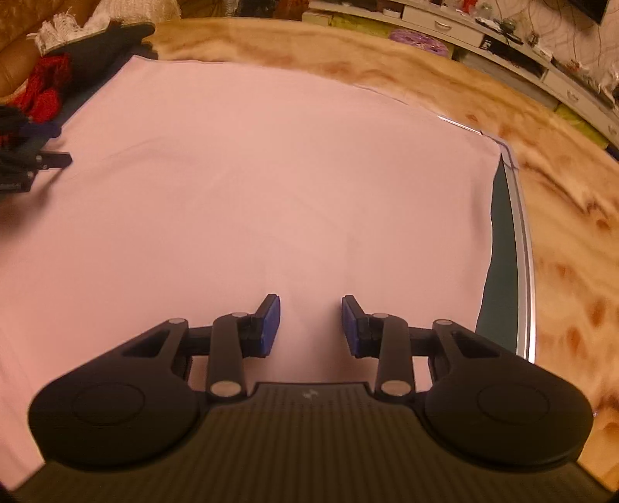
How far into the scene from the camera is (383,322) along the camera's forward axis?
96 mm

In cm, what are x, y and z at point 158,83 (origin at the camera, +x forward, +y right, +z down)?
(29.4, -19.8, -20.2)

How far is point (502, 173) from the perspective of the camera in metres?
0.247

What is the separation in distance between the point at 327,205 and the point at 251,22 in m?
0.518

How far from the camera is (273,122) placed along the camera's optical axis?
0.828ft

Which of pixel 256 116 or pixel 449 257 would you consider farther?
pixel 256 116

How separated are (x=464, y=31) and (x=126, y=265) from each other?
1858mm

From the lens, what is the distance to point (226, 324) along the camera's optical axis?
3.59 inches

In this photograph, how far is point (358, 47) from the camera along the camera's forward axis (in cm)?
40.8

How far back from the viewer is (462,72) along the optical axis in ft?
1.340

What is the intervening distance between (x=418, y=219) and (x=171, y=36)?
0.605 meters

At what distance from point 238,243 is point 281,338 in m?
0.069

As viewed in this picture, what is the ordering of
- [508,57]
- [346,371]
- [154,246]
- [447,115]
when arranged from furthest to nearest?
[508,57] > [447,115] > [154,246] > [346,371]

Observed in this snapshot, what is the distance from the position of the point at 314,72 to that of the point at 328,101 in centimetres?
11.5

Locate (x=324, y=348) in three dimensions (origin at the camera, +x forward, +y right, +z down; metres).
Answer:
(0.158, 0.007, 0.062)

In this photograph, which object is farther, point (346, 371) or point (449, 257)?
point (449, 257)

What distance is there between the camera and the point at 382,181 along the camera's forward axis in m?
0.223

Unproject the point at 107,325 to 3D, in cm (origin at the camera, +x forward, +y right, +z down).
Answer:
(15.2, -13.6, 5.7)

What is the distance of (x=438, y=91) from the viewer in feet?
1.151

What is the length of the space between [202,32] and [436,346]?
0.638m

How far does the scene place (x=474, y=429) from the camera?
0.040 m

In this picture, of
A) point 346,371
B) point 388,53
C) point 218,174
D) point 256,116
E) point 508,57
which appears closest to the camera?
point 346,371

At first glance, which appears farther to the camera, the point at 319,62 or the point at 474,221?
the point at 319,62
